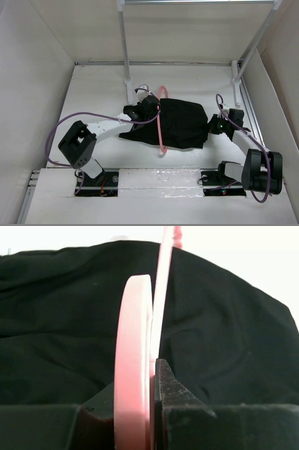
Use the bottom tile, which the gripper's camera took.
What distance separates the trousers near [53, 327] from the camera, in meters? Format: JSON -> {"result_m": 0.214}
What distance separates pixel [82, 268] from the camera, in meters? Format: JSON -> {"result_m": 0.237}
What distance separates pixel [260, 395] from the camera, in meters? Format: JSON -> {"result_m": 0.308}
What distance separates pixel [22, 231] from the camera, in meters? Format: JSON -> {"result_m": 0.222}
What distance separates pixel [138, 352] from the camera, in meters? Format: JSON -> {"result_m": 0.066}
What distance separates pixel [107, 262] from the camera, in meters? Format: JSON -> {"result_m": 0.248}
